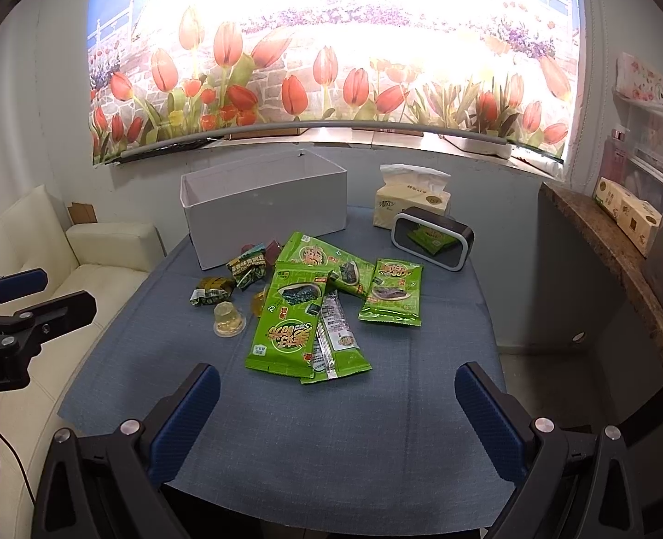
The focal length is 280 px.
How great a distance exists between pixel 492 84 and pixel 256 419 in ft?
2.60

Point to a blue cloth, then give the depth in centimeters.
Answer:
[386, 417], 25.6 centimeters

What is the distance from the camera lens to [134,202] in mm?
843

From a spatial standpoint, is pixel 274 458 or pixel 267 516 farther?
pixel 274 458

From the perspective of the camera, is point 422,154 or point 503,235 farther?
point 503,235

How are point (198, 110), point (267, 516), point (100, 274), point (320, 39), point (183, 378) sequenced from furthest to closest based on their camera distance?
point (100, 274) > point (198, 110) > point (320, 39) > point (183, 378) > point (267, 516)

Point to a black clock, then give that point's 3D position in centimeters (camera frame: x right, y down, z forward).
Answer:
(433,244), at (16.6, -4.1, 44.3)

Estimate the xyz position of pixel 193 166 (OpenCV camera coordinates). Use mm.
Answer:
(-411, -313, 737)

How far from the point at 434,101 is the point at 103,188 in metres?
1.18

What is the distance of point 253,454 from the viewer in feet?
0.73

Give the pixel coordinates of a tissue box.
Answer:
[409,200]

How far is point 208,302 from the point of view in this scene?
0.39m

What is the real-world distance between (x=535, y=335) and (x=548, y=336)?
7.3cm

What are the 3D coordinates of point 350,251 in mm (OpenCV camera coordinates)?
(32, -31, 491)

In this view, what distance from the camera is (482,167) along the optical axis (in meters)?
0.60

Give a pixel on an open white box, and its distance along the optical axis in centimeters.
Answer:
(267, 209), 44.9 centimeters

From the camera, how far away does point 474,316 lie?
1.188ft

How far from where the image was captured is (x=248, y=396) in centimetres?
27.6

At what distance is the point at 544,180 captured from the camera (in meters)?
0.57

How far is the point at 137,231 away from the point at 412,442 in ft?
3.40

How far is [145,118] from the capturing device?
0.60m
